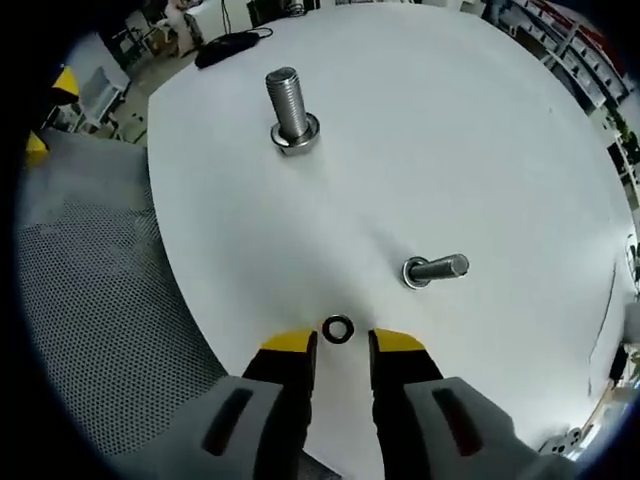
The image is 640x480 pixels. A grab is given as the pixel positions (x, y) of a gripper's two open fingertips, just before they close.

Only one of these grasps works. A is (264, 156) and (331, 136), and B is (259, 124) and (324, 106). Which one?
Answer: B

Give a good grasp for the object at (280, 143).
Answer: [[246, 126], [336, 101]]

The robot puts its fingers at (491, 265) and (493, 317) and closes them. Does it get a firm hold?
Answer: No

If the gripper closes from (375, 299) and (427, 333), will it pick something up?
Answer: No

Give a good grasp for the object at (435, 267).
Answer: [[425, 240], [433, 300]]

